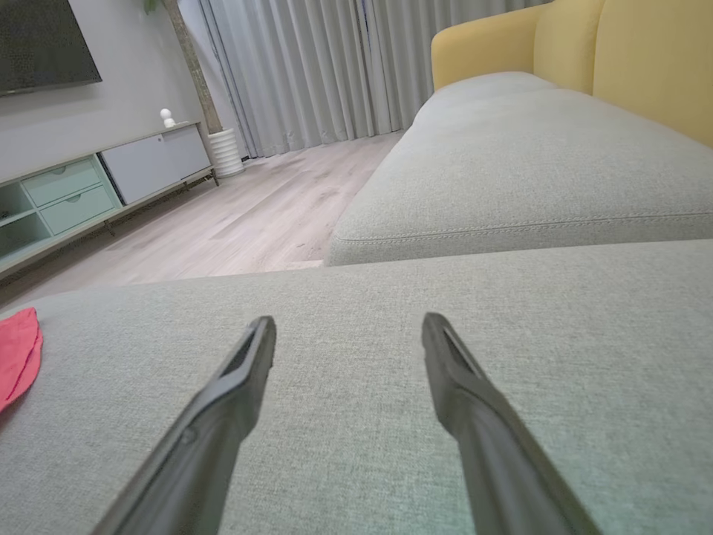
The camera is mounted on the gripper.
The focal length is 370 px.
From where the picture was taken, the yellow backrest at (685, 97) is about 656 mm away.
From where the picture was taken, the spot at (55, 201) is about 1767 mm away.
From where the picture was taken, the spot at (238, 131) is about 3747 mm away.
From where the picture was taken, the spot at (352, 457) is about 151 mm away.
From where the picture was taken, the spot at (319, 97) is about 3449 mm away.
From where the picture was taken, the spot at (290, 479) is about 146 mm away.
